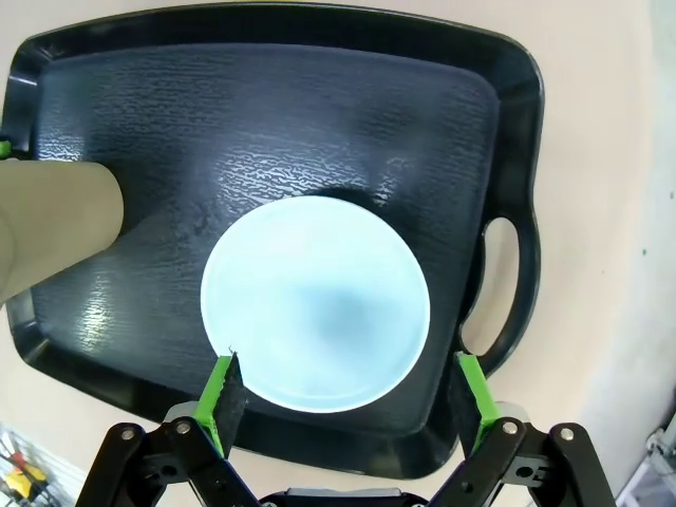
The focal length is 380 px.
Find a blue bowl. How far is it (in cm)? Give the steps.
Pixel: (318, 301)
Opposite edges: (234, 222), (397, 385)
Size in the image = √((397 - 234)² + (385 - 222)²) = 231 px
True size ≈ 11.3 cm
Distance from the camera = focal length · true size / size in the image = 380 · 11.3 / 231 = 18.6 cm
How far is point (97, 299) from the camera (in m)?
0.258
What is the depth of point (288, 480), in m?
0.287
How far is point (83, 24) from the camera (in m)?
0.183
